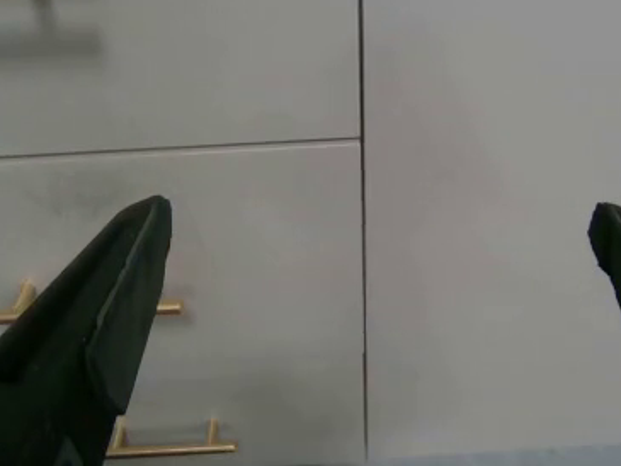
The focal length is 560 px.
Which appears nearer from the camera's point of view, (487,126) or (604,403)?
(487,126)

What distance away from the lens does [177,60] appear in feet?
0.987

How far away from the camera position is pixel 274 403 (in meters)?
0.564

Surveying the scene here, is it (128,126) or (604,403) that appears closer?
(128,126)

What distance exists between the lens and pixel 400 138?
0.337m

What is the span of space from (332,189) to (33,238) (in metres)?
0.208

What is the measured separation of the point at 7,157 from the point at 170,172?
0.096m

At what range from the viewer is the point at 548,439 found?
659 mm

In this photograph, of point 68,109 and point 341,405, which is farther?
point 341,405

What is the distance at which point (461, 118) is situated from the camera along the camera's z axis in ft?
1.071

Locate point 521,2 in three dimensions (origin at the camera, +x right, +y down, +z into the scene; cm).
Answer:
(10.7, -11.7, 27.5)

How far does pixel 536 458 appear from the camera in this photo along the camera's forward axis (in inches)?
27.82

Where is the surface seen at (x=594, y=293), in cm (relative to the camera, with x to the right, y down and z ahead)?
(23.9, 5.1, 45.3)

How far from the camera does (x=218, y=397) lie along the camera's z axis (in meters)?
0.549

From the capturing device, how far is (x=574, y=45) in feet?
0.958

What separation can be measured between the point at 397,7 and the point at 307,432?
18.72 inches

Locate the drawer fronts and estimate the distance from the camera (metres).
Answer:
(75, 181), 0.356 metres

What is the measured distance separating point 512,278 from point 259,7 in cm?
28.4
